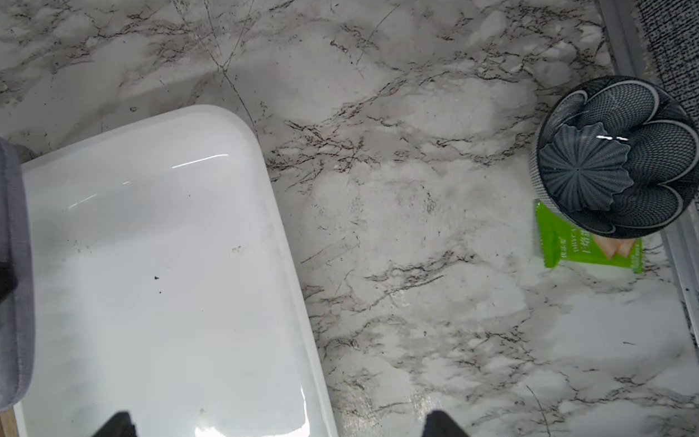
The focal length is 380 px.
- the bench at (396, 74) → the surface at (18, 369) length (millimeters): 370
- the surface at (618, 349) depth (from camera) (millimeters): 377
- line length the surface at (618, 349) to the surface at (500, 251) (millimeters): 125
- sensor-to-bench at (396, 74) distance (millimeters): 384
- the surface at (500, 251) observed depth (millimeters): 377
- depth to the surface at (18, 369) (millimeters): 174
